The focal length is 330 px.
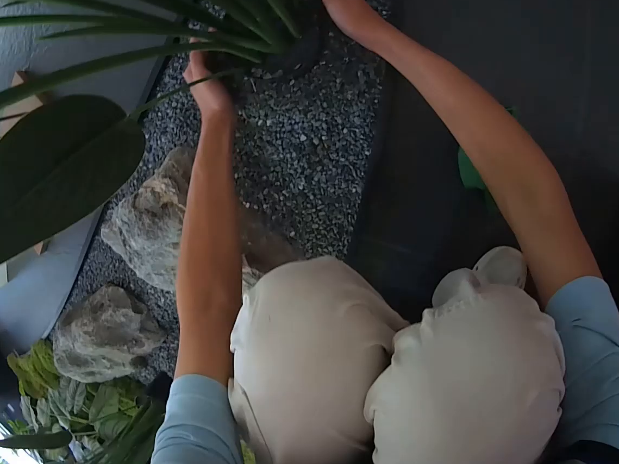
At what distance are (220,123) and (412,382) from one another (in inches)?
14.75

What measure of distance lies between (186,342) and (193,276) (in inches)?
2.79

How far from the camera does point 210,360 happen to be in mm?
283

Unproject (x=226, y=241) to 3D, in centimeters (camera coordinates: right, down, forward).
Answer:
(-9.4, 1.1, 37.3)

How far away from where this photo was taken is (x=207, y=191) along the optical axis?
381 millimetres

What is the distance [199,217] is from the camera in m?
0.367

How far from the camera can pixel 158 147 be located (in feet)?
1.742

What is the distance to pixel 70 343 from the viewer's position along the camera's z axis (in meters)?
0.612

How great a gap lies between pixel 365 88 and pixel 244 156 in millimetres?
215

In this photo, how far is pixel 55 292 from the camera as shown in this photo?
0.821 m

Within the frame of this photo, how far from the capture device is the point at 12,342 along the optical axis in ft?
3.873

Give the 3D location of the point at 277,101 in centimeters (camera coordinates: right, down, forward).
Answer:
(-4.0, -18.7, 45.2)

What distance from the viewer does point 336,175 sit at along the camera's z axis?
1.627 feet

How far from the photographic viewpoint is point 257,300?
0.223 metres

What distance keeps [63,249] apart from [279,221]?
0.689m

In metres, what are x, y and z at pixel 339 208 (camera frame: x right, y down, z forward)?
(0.047, -0.036, 0.514)

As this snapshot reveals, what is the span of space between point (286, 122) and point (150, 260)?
0.308m
